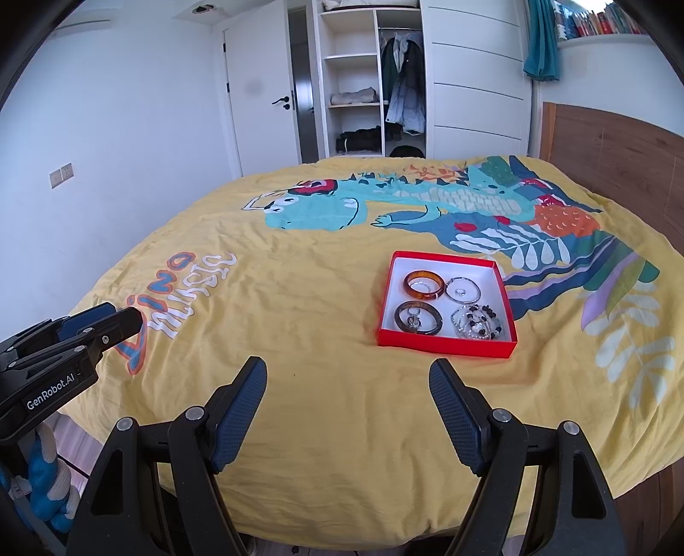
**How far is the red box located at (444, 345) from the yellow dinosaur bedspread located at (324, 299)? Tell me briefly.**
Close to 0.221 m.

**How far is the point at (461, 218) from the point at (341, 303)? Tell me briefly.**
Close to 0.447 m.

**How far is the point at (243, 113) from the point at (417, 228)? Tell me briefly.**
Close to 2.186 m.

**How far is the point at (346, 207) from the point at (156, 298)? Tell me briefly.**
Close to 0.584 m.

